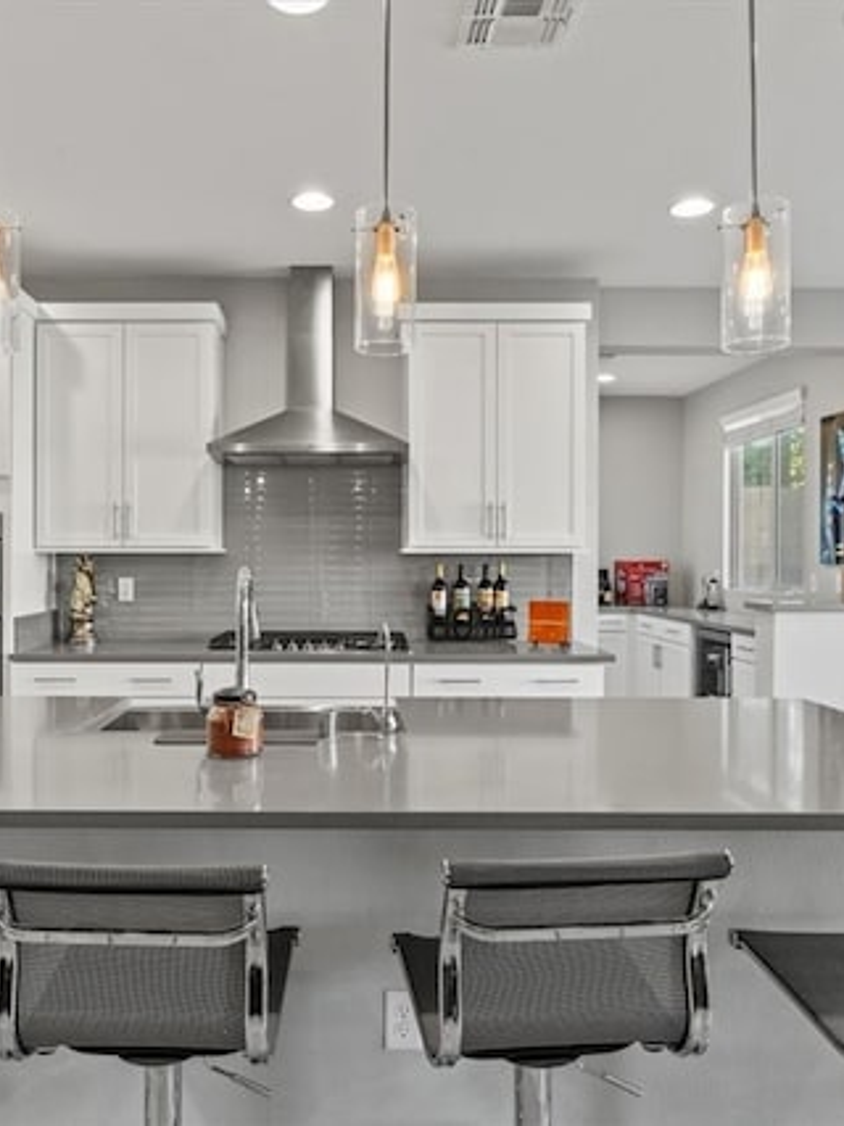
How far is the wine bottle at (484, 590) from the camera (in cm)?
485.2
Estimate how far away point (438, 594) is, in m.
4.832
